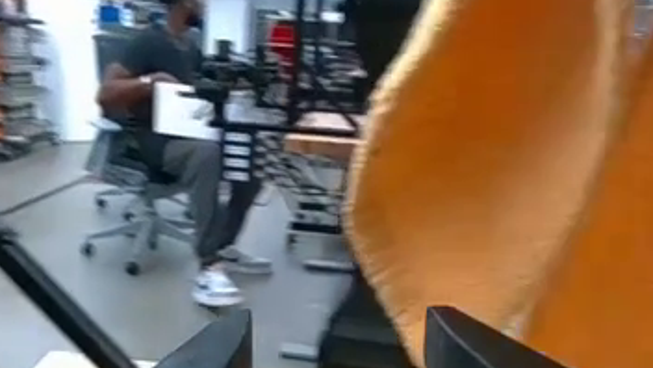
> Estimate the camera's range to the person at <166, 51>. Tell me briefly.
The range from the camera to the person at <166, 51> is 98.7 inches.
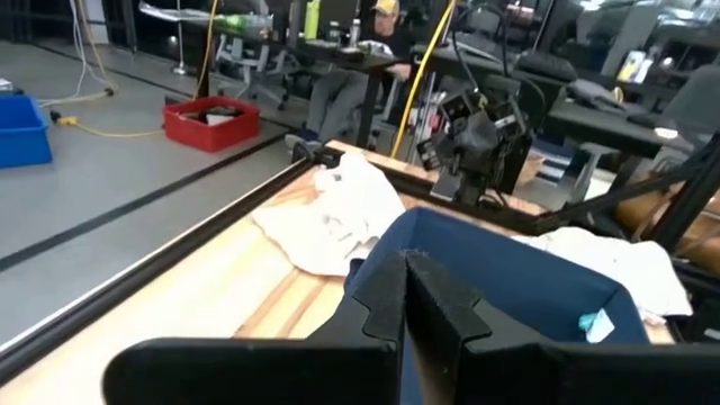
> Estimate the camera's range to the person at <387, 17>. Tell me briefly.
The range from the camera to the person at <387, 17> is 136.6 inches.
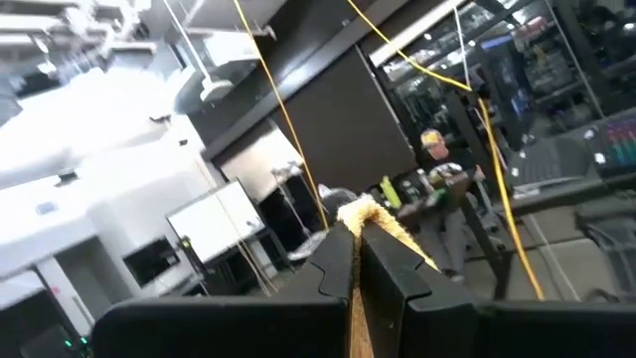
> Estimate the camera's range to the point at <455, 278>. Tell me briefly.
The range from the camera to the point at <455, 278> is 116.1 inches.
